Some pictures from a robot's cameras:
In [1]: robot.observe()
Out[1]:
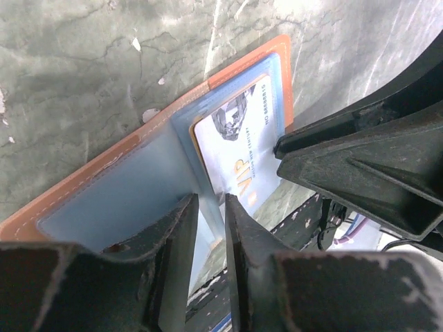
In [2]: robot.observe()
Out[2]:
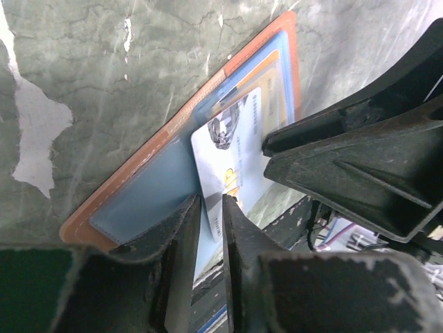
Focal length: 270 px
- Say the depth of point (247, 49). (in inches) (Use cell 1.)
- 6 in.
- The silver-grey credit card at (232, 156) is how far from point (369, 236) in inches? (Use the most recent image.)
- 26 in.
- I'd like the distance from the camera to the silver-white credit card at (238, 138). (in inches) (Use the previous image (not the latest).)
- 6 in.
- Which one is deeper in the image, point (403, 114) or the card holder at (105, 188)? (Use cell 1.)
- Point (403, 114).
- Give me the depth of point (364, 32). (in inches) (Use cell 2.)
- 10 in.
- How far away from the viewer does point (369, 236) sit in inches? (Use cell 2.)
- 26 in.
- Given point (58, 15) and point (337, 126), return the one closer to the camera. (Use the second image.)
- Point (58, 15).
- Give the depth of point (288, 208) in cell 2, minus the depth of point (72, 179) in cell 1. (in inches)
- 7 in.
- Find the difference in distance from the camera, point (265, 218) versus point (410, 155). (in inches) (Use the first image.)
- 4 in.
